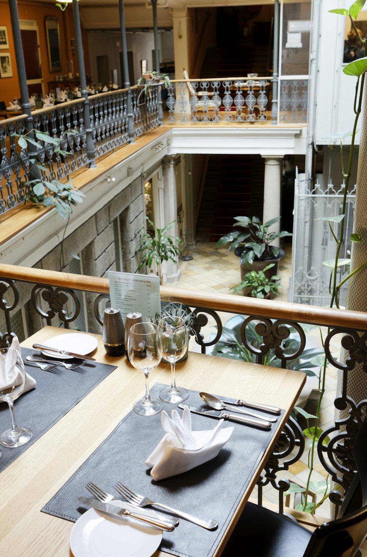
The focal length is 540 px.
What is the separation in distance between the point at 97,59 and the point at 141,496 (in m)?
15.4

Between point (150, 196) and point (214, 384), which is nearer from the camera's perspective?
point (214, 384)

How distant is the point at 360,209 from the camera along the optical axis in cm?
239

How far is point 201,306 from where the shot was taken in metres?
2.01

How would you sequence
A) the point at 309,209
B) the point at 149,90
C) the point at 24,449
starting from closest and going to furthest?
the point at 24,449 < the point at 309,209 < the point at 149,90

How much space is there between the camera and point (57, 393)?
5.80 ft

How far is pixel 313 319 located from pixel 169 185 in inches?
351

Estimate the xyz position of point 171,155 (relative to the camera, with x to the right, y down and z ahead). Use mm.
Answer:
(-233, -2329, 10297)

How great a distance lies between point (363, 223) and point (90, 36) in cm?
1380

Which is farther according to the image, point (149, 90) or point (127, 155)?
point (149, 90)

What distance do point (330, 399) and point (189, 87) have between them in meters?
6.64

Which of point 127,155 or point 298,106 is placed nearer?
point 127,155

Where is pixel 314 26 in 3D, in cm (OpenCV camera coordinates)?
(195, -375, 811)

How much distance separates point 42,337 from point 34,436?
65cm

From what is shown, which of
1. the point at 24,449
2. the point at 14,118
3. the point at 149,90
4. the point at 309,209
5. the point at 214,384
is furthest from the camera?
the point at 149,90

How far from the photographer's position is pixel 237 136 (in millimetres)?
9836

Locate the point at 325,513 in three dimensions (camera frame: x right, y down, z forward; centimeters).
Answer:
(121, 200, 463)

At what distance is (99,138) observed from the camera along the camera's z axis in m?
6.92

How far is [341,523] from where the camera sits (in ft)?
3.12

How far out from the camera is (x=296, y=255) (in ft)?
25.2

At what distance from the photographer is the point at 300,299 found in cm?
793

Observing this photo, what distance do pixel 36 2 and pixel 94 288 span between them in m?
11.8

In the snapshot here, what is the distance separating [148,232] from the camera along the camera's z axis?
11336 mm
